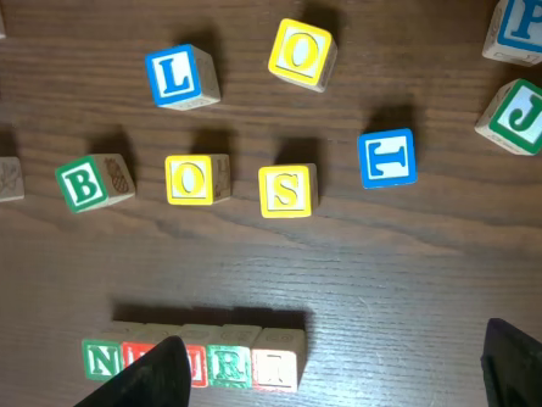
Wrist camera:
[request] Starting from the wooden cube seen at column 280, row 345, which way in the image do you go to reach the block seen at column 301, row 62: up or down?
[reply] Up
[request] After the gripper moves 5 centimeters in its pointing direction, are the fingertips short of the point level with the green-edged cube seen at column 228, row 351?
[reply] Yes
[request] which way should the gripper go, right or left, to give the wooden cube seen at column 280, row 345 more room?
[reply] Right
